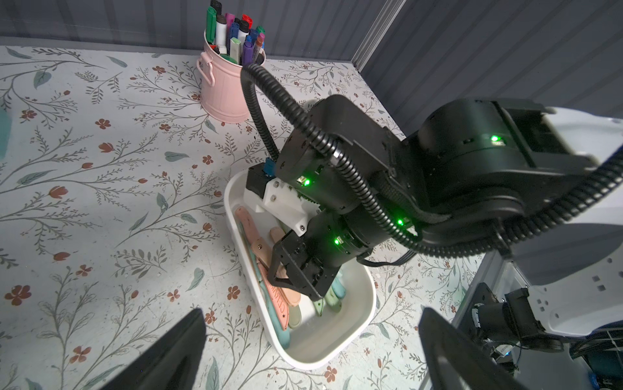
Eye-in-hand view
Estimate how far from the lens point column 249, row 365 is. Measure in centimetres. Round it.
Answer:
26 cm
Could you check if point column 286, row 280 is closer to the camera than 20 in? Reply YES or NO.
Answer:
YES
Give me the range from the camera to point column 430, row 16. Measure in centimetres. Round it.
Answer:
62 cm
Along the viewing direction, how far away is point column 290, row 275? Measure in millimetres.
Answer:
216 mm
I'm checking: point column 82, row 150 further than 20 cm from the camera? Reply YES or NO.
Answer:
YES
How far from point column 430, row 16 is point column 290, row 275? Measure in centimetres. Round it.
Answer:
77 cm
